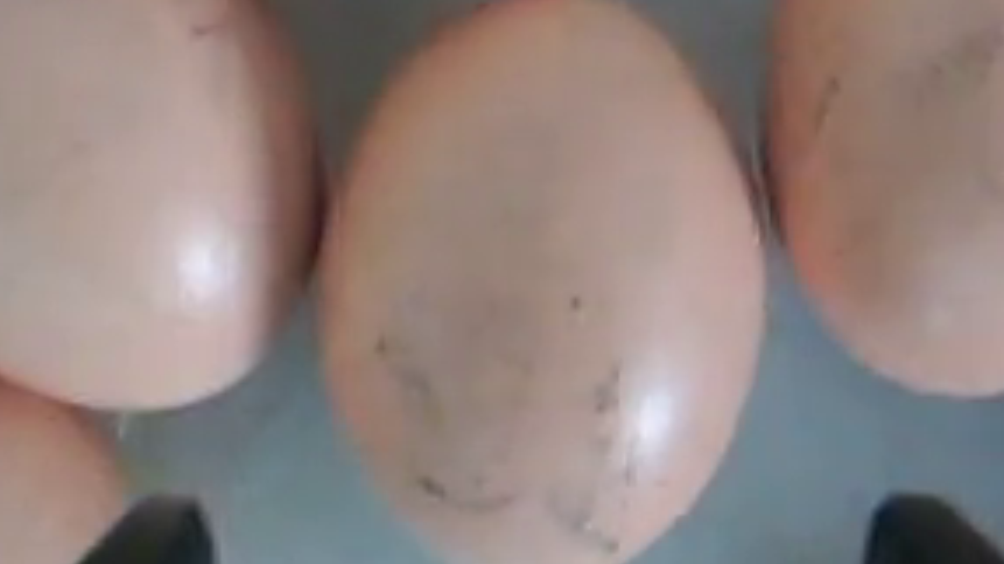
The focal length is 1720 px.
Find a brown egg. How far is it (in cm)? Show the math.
Position in the image: (543, 267)
Edge pixels: (320, 290), (760, 290)
Apparent size = 760 - 320 = 440 px
Real size ≈ 4.0 cm
Distance = focal length · real size / apparent size = 1720 · 4.0 / 440 = 15.6 cm
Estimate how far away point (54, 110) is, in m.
0.145
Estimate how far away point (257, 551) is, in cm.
20.1
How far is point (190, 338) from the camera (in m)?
0.156
